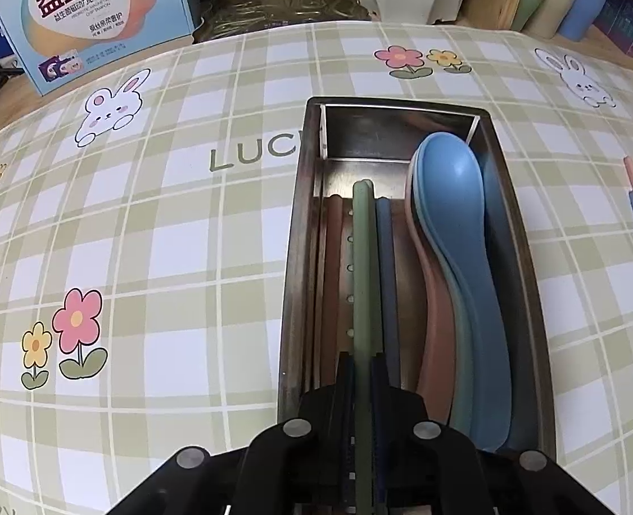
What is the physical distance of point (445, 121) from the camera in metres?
0.163

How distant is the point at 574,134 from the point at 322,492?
29.2 centimetres

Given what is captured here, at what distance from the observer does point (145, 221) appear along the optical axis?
0.190m

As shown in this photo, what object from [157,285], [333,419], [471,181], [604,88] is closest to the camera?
[333,419]

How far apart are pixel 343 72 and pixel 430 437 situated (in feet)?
0.832

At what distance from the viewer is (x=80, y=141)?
237 millimetres

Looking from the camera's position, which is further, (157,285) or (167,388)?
(157,285)

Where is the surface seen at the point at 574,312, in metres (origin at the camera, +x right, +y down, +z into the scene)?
(0.137, 0.029, 0.146)

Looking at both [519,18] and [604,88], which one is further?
[519,18]

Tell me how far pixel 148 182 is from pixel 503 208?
0.206m

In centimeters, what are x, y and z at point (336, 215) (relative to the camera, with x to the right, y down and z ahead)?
(1.0, -2.1, 17.5)

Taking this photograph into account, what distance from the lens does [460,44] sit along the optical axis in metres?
0.265

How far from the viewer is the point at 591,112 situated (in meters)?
0.224

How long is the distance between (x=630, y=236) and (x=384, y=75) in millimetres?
219

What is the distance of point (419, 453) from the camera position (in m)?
0.070

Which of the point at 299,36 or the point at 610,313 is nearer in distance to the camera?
the point at 610,313

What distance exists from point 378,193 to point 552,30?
435mm

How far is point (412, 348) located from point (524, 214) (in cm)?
10.8

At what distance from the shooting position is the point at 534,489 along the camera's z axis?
49mm

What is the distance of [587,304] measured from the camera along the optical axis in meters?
0.147

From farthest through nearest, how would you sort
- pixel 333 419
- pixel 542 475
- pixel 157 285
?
pixel 157 285 → pixel 333 419 → pixel 542 475

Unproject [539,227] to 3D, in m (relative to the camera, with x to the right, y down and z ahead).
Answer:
(0.129, -0.019, 0.171)

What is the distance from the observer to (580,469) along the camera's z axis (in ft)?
0.356
